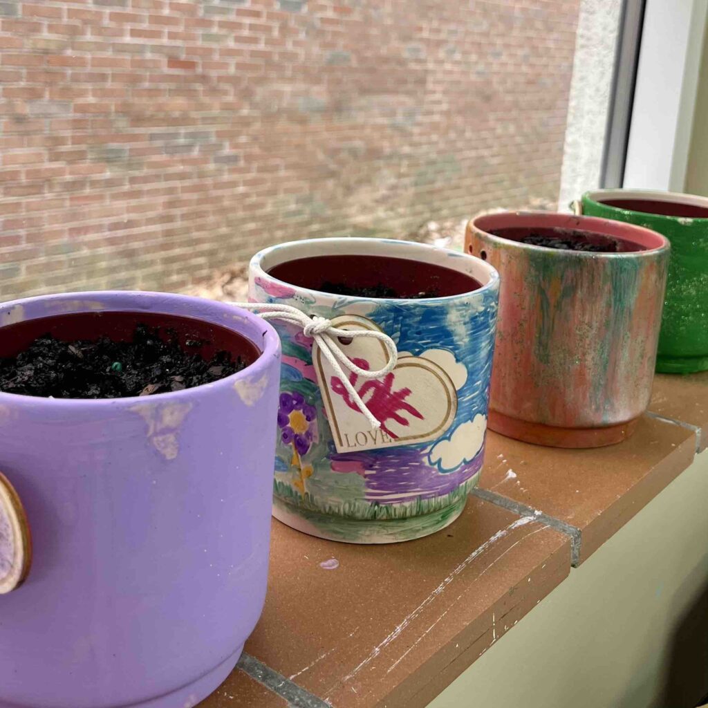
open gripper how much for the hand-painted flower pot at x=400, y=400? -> 101mm
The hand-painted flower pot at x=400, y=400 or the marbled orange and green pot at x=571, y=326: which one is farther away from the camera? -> the marbled orange and green pot
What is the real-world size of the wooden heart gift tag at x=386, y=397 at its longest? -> 72mm
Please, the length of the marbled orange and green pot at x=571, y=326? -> 132mm
